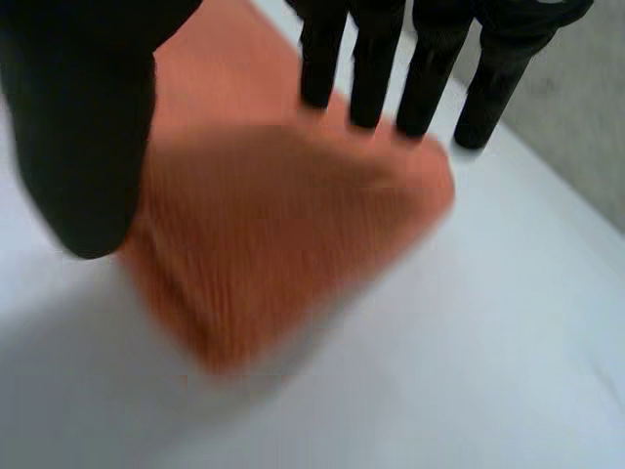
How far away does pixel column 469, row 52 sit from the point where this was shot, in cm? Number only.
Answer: 59.1
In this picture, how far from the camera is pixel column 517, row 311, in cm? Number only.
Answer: 25.1
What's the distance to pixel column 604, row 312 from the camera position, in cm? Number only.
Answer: 32.4
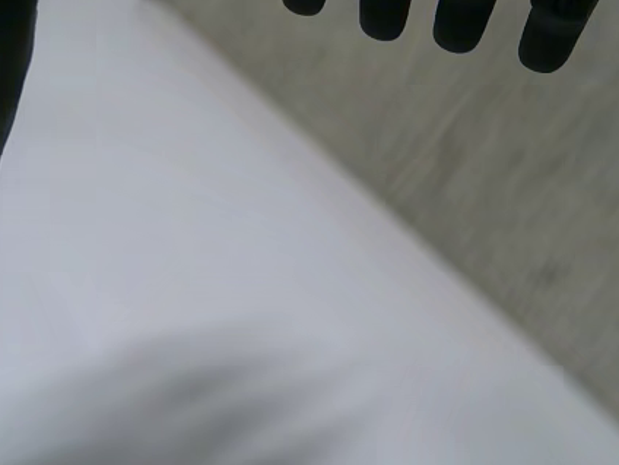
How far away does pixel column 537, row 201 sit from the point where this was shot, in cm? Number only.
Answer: 66.0
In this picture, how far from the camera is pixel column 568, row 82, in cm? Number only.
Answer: 64.5
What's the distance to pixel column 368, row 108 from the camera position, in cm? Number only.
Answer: 76.8
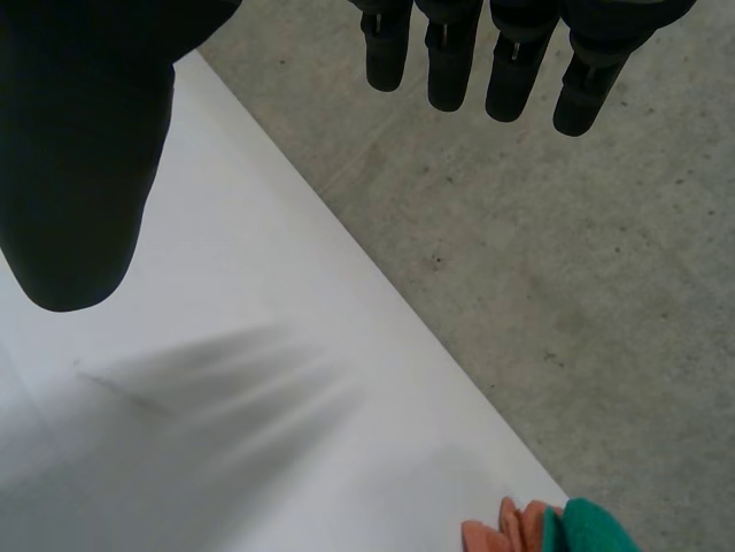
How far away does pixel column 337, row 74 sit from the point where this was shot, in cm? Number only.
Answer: 71.6
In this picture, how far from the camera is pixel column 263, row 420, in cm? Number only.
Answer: 26.2
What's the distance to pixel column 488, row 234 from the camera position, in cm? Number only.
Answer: 63.9
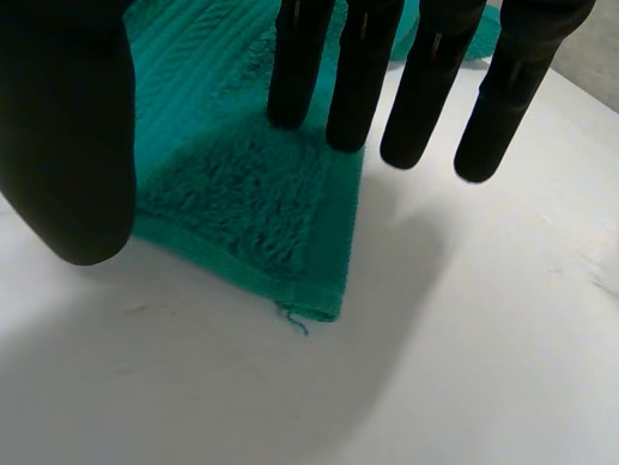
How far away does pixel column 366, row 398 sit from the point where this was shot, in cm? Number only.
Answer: 11.8
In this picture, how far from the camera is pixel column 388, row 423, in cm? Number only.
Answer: 11.6
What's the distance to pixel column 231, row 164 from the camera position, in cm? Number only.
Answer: 15.1
